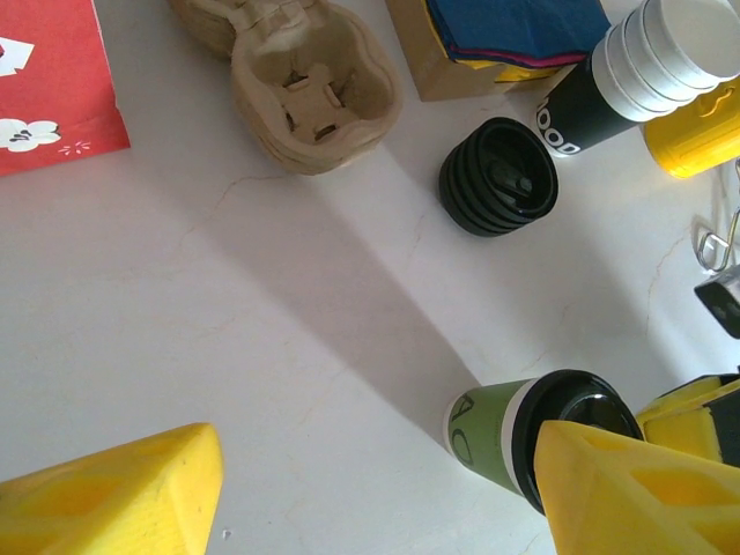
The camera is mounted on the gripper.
> How deep is the cup near <494, 421> relative to the fingertips, in the gripper's pointing direction? [centimeters] Return JSON.
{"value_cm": 15.2}
> Figure out whether the cup near <494, 421> lies left or right of the hand. Return JSON.
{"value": "right"}
